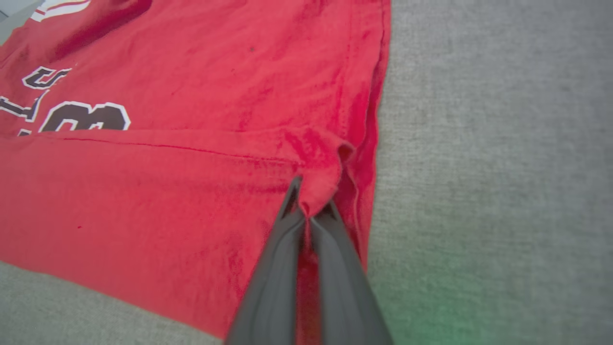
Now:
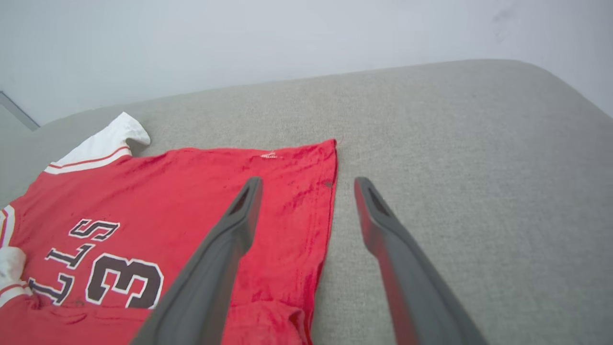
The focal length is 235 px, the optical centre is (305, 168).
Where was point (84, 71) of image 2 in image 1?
out of view
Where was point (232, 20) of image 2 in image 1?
out of view
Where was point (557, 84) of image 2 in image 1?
out of view
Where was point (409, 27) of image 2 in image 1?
out of view
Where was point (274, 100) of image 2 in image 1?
out of view
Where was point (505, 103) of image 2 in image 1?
out of view
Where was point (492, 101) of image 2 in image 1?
out of view
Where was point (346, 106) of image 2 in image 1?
out of view
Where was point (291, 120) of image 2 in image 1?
out of view
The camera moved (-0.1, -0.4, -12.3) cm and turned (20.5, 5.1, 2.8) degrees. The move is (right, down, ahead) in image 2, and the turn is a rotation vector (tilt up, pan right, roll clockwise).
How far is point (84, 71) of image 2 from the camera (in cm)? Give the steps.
In image 1: out of view, so can't triangulate
Depth ≈ 64.7 cm
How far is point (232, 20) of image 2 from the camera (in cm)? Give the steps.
In image 1: out of view, so can't triangulate
Depth ≈ 51.7 cm
